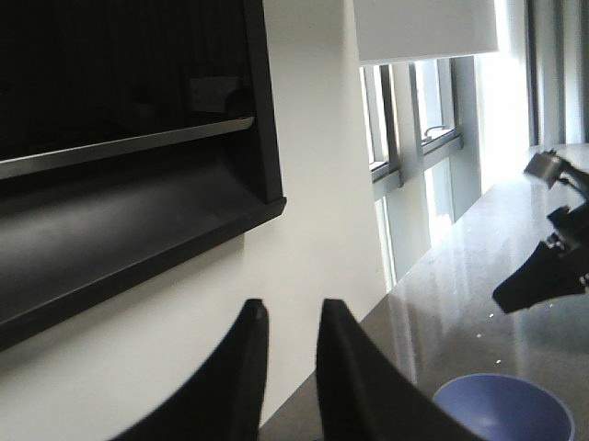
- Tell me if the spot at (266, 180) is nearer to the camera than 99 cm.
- yes
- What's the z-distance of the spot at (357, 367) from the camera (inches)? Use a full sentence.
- From the lens, the spot at (357, 367) is about 3.2 in away.
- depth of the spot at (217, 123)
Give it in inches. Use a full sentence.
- Measured from the camera, the spot at (217, 123) is 18.5 in away.
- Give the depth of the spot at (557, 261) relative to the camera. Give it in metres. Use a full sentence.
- The distance between the lens and the spot at (557, 261) is 0.394 m.
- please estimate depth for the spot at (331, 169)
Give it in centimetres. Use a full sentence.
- The distance from the camera to the spot at (331, 169) is 77.2 cm.
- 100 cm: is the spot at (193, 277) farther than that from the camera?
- no
